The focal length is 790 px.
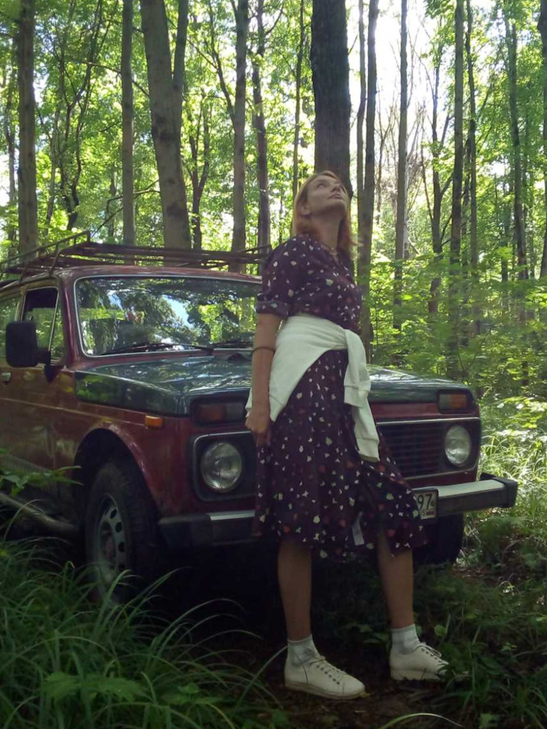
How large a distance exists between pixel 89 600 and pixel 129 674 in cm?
137

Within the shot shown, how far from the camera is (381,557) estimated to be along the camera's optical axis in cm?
336

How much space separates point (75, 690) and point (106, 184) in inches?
1316

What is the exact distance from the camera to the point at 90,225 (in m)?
29.7

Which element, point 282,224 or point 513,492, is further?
point 282,224

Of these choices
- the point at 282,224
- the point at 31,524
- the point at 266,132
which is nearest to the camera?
the point at 31,524

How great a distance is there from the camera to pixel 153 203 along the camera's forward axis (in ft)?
98.3

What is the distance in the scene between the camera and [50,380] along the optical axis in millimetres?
4652

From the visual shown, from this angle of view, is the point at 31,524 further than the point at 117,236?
No

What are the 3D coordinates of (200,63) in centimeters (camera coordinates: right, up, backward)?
(-225, 923, -2402)

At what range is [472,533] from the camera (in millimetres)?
5507

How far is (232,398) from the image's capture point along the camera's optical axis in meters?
3.49

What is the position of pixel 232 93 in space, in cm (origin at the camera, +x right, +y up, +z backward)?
(-131, 862, -2489)

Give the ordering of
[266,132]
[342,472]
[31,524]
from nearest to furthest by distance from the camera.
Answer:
[342,472]
[31,524]
[266,132]

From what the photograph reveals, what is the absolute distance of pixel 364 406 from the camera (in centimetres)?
333

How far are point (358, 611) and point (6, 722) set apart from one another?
202 centimetres

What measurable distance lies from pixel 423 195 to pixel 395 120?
11973 millimetres

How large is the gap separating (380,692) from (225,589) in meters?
1.19

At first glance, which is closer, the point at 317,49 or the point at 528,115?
the point at 317,49

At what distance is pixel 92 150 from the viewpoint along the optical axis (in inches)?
1026

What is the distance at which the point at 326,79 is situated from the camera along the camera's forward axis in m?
6.42

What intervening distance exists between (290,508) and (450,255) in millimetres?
8682

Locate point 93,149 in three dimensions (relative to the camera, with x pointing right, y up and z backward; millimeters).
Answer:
(-5918, 7071, -25804)
